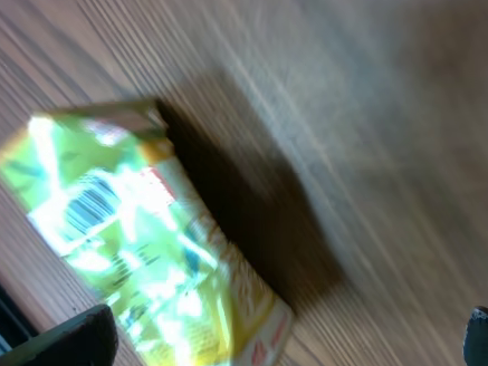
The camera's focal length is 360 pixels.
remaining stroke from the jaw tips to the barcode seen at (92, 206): 4.4 centimeters.
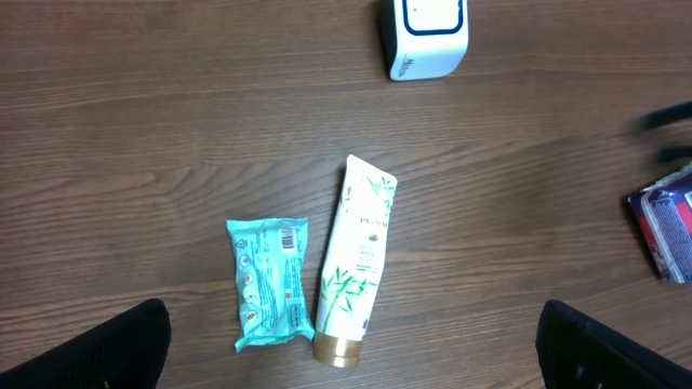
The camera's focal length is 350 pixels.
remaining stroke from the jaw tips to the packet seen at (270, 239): 23.9 centimeters.
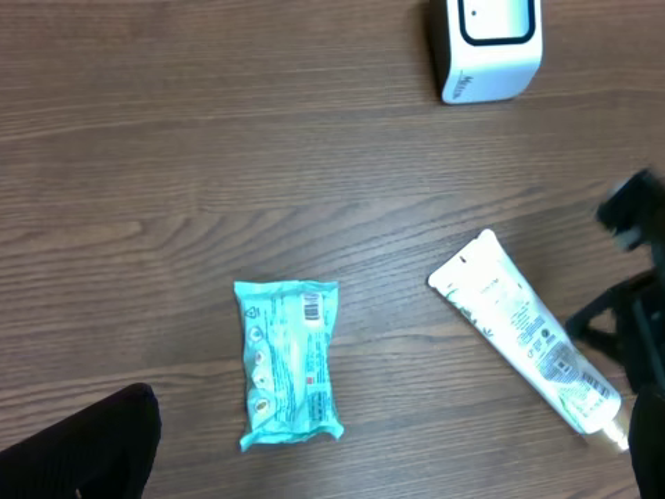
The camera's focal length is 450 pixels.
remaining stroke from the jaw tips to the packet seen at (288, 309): 23.7 centimeters.
